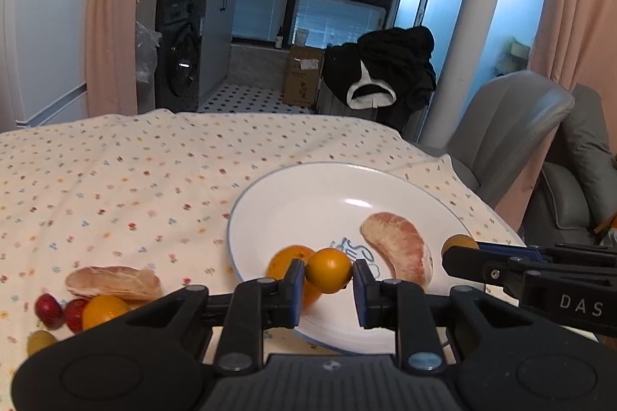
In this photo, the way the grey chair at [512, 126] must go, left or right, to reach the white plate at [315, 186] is left.
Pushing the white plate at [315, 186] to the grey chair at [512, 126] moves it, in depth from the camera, farther
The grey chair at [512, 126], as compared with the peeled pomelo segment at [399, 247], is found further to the right in the image.
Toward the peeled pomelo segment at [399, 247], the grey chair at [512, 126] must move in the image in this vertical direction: down.
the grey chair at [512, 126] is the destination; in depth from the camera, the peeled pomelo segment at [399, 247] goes farther
